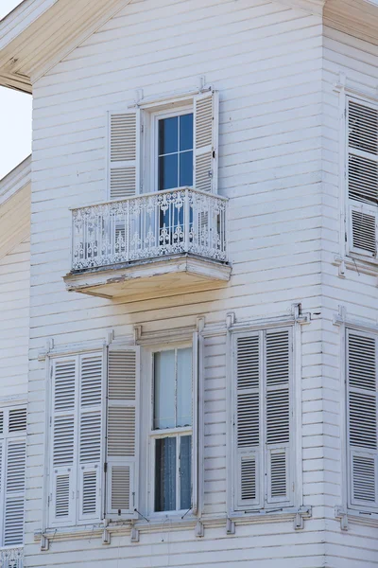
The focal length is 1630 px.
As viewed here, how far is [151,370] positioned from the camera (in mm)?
24469

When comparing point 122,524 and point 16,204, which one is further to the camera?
point 16,204

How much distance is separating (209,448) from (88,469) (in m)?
2.06

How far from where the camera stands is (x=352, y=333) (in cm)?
2311

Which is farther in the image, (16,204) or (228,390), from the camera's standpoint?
(16,204)

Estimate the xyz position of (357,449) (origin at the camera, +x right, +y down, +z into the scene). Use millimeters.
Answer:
(2350, 2298, 22734)

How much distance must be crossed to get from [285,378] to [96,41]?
22.5 ft

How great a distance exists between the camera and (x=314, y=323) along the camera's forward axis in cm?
2270

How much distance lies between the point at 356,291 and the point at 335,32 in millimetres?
3803

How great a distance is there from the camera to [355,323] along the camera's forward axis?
76.0 ft

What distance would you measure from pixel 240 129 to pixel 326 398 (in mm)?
4365

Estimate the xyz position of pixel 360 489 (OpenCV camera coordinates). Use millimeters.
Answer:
(2380, 2852, 22641)

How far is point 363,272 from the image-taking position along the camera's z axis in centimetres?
2356

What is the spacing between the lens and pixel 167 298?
963 inches

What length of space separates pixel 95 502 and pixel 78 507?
352 millimetres

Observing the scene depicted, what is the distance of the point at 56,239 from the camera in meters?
25.8

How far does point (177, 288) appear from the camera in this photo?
24.3 meters

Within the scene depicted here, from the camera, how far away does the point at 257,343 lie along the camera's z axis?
23234 millimetres

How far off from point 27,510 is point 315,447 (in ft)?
17.1

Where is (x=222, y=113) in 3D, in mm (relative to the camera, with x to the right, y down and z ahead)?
(501, -2545, 24344)
